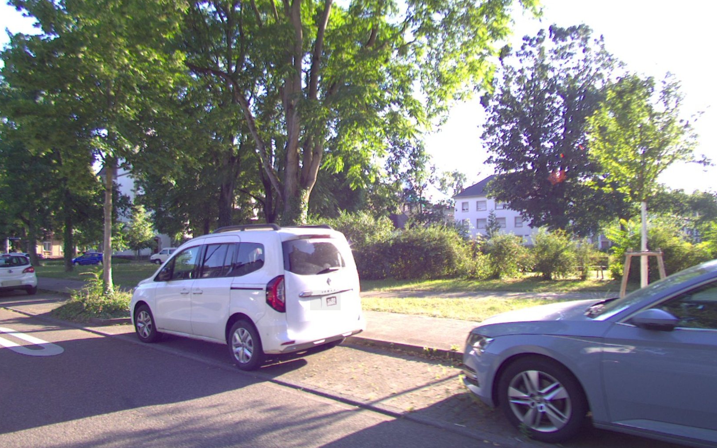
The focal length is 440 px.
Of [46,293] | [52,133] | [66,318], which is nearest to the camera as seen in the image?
[66,318]

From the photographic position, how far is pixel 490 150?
61935mm

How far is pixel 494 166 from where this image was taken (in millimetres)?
60825

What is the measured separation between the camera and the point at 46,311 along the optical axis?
11.1 m

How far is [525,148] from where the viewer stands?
52589mm

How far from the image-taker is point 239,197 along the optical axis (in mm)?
42397

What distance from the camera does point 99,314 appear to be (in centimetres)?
928

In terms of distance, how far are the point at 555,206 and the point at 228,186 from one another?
39006mm

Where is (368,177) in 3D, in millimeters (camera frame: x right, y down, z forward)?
(343, -1645, 16218)

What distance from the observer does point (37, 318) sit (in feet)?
33.4

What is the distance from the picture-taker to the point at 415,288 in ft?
45.9

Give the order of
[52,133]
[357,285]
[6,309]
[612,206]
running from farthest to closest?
1. [612,206]
2. [6,309]
3. [52,133]
4. [357,285]

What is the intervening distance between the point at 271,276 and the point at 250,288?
1.18 feet

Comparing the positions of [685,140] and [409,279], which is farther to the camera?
[409,279]

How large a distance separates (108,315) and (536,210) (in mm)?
50940

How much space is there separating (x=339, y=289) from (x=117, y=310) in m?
6.29

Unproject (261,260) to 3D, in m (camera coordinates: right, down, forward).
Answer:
(-1.22, 0.45, 5.49)

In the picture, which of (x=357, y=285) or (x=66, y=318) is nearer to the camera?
(x=357, y=285)

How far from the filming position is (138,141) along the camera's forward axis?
10.7 m

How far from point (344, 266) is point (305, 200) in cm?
1325

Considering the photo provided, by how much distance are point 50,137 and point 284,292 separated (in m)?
7.56

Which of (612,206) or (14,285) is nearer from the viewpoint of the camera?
(14,285)

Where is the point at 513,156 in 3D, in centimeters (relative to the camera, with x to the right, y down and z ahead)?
(1796, -764, 5225)
